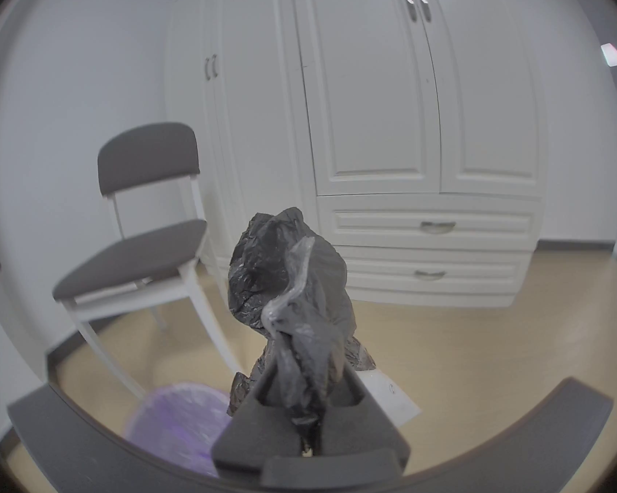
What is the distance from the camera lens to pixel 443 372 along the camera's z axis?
1.370 feet

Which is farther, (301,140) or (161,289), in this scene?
(301,140)

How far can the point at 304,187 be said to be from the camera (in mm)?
640

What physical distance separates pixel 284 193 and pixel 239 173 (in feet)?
0.727

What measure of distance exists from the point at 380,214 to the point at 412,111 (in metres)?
0.332

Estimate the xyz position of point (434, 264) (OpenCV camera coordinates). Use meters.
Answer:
(0.437, 0.068, 0.585)

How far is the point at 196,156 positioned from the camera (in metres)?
0.542

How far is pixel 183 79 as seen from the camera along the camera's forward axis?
23.29 inches

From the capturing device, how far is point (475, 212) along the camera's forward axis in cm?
46.3

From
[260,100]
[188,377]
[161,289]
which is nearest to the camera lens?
[161,289]

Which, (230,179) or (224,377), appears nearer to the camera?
(224,377)

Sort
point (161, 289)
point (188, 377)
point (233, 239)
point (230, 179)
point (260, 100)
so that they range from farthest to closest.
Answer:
1. point (233, 239)
2. point (230, 179)
3. point (260, 100)
4. point (188, 377)
5. point (161, 289)

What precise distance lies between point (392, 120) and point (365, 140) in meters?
0.101

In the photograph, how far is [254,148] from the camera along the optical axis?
2.109 ft

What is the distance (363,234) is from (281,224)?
58.8 centimetres

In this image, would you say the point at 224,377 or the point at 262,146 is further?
the point at 262,146

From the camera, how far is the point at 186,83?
598 mm

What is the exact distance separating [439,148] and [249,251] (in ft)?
2.001

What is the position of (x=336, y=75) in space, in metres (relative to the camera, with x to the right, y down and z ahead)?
(0.089, -0.517, 0.441)

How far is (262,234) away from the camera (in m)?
0.081

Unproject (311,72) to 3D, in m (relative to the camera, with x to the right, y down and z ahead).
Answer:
(0.011, -0.548, 0.458)

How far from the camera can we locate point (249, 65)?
0.495m

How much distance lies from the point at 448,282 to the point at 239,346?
2.592 ft
